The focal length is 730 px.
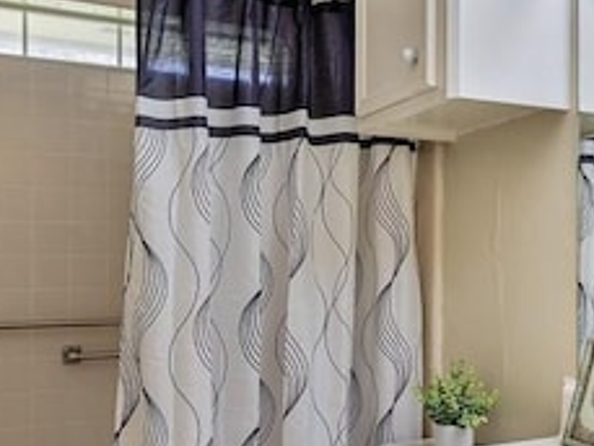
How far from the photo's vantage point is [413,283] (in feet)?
6.57

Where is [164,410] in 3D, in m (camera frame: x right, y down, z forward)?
(-0.31, 0.46, 1.82)

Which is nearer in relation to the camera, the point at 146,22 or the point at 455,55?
the point at 455,55

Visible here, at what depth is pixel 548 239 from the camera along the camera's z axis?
157 cm

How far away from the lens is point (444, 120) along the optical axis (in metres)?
1.77

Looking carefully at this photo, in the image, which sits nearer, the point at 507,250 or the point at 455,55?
the point at 455,55

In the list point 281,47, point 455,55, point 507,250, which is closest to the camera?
point 455,55

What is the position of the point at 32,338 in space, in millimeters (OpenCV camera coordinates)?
(-858, 396, 2610)

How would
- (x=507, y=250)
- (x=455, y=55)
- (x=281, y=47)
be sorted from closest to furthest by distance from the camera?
(x=455, y=55) < (x=507, y=250) < (x=281, y=47)

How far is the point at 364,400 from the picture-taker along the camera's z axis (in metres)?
2.05

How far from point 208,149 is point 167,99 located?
0.15 meters

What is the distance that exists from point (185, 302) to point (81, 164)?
1.02 m

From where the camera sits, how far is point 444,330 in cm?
199

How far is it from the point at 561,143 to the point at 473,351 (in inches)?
23.6

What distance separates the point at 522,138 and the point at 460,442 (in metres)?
0.73

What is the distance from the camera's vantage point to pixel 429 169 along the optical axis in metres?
2.09

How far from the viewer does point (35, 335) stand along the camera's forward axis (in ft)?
8.57

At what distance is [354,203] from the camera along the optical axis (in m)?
2.00

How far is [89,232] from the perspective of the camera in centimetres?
269

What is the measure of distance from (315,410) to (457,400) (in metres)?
0.45

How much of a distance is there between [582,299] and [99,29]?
1.98m

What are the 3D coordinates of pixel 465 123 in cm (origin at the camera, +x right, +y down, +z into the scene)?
(43, -25, 180)
